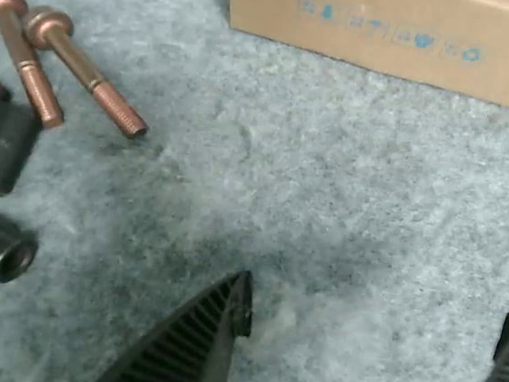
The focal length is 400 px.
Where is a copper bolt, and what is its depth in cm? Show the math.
Location: (48, 26)
Opposite edges: (30, 10), (146, 124)
Size in pixels = sqrt((146 - 30)^2 + (124 - 10)^2) = 163 px
Actual size: about 7.4 cm
Depth = focal length * actual size / size in pixels = 400 * 7.4 / 163 = 18.2 cm
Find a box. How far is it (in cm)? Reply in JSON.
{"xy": [482, 44], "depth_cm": 17.5}
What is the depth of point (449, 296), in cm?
16.5
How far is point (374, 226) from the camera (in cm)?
17.2
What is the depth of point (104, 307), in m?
0.15
